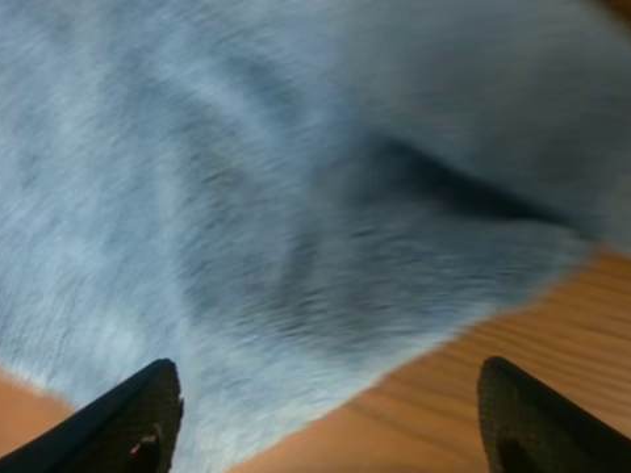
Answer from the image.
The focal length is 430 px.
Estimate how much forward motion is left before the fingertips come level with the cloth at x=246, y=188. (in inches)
3 inches

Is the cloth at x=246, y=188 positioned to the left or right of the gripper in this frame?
Left

